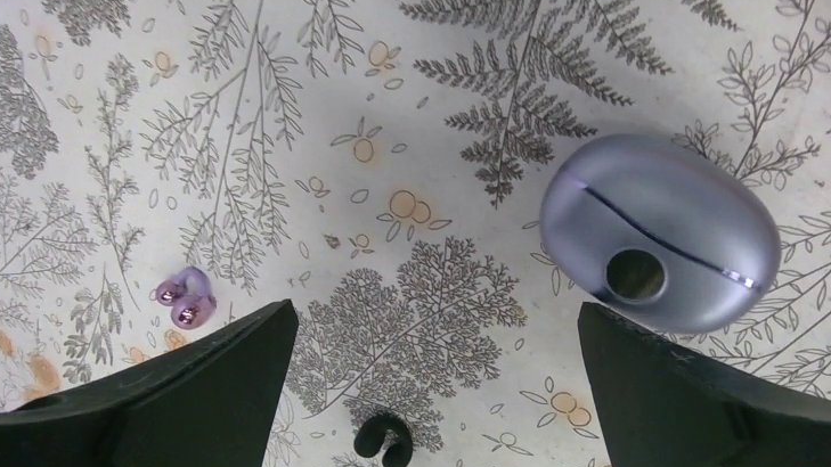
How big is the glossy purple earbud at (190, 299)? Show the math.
Actual size ≈ 2.7 cm
Opposite edges: (173, 277), (205, 320)
Apparent size = √((205 − 173)² + (320 − 277)²) = 54 px
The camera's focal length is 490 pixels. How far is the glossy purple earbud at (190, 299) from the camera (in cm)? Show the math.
Distance = focal length × actual size ÷ apparent size = 490 × 2.7 ÷ 54 = 24.5 cm
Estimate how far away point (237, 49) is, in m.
0.184
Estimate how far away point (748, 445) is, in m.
0.066
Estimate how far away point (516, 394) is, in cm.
19.2
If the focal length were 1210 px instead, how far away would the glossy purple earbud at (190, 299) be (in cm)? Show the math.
Distance = focal length × actual size ÷ apparent size = 1210 × 2.7 ÷ 54 = 60.5 cm
